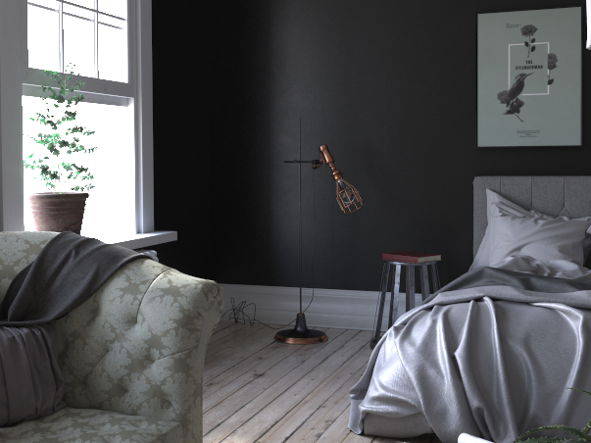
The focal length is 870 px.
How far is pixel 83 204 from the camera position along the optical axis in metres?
5.15

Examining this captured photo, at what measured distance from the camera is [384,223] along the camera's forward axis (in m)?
7.36

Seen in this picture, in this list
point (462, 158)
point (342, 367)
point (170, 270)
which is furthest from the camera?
point (462, 158)

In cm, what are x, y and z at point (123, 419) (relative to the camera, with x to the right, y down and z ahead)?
(-66, 76, 333)

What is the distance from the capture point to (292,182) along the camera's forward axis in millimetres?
7578

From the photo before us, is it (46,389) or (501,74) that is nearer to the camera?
(46,389)

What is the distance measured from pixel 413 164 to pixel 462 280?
2238 mm

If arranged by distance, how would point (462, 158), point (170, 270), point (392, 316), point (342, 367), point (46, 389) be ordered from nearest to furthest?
1. point (46, 389)
2. point (170, 270)
3. point (342, 367)
4. point (392, 316)
5. point (462, 158)

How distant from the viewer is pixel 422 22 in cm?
715

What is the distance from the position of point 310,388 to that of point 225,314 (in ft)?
7.79

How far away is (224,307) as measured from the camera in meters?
7.82

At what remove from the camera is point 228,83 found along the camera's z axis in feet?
25.2

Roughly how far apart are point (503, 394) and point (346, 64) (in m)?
3.82

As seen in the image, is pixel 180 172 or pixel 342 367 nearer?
pixel 342 367

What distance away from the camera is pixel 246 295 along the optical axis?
7.76 metres

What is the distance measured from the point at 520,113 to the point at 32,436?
495 centimetres

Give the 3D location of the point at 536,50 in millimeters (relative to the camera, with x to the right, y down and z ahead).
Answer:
(1856, -1325, 6858)

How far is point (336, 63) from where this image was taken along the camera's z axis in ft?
24.2

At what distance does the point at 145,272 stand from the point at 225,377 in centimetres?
230

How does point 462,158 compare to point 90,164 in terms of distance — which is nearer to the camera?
point 90,164

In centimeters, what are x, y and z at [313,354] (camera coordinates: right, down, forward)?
(13, 98, 651)

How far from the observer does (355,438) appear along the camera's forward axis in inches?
180

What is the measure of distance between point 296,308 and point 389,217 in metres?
1.14
